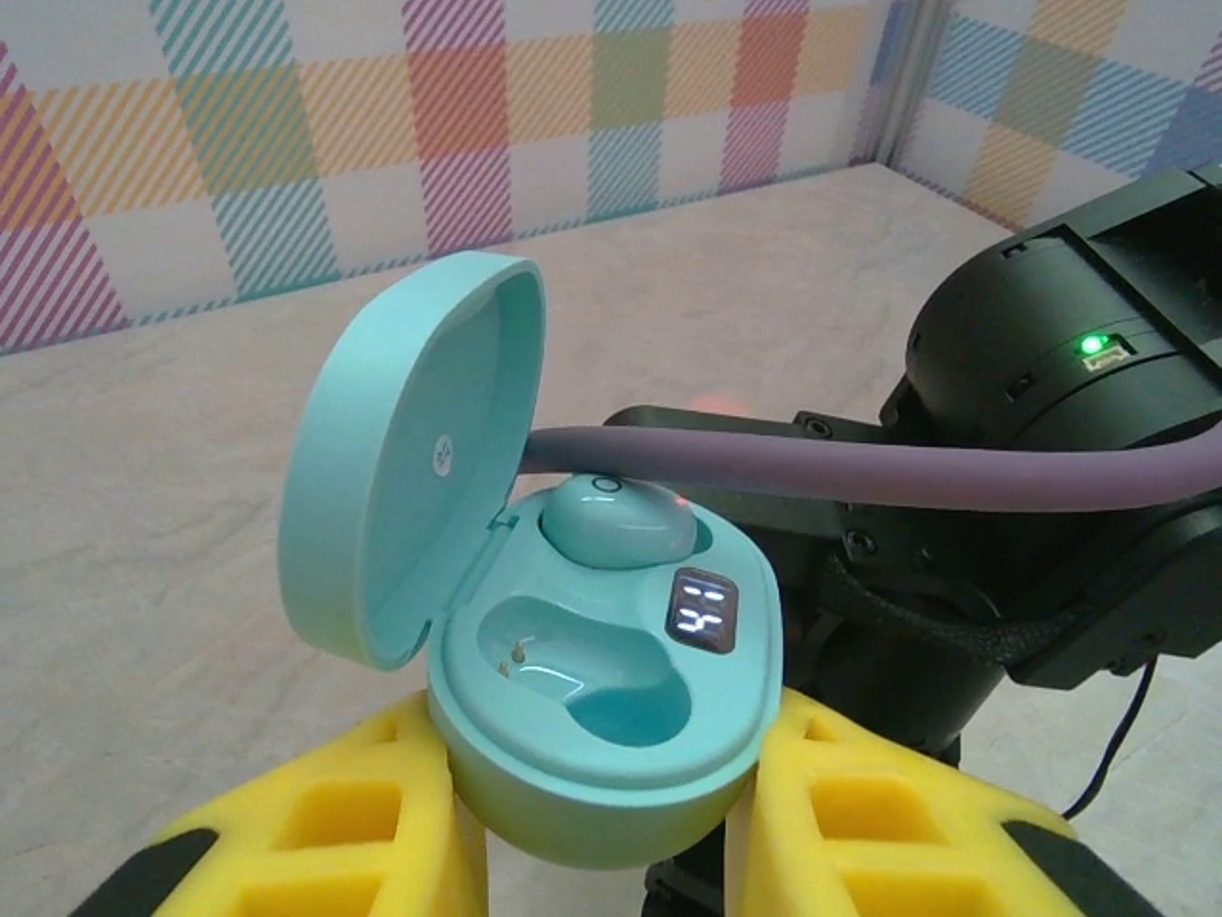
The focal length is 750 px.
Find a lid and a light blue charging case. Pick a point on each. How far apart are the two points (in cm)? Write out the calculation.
Lid: pixel (417, 419), depth: about 8.2 cm
Light blue charging case: pixel (548, 696), depth: about 8.3 cm
Difference in the image plane: about 3.4 cm
Depth difference = 8.3 - 8.2 = 0.1 cm
Distance = sqrt(difference in the image plane^2 + depth difference^2) = sqrt(3.4^2 + 0.1^2) = 3.4 cm
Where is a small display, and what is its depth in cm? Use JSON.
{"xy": [701, 616], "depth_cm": 9.1}
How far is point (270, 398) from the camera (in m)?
0.534
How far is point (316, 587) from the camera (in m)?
0.070
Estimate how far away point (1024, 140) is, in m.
0.815
